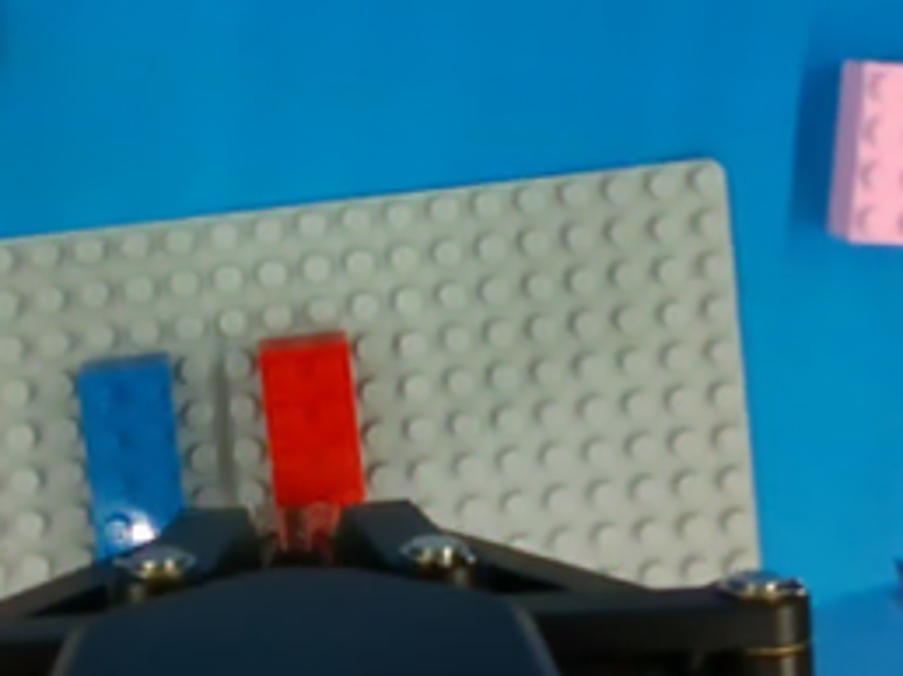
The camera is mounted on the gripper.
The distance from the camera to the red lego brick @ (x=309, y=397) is 0.276 meters.
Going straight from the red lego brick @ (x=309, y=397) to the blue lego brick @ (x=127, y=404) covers 0.032 meters.
